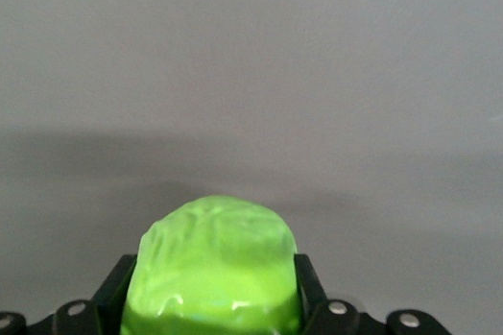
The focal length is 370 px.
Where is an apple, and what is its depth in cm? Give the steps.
Pixel: (215, 282)
Endpoints: (130, 285), (297, 285)
Size in pixels = 297 - 130 = 167 px
True size: about 5.8 cm
Depth = focal length * true size / size in pixels = 370 * 5.8 / 167 = 12.9 cm
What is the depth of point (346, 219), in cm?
25.6
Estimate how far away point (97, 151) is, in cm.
24.6
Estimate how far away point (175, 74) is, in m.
0.232
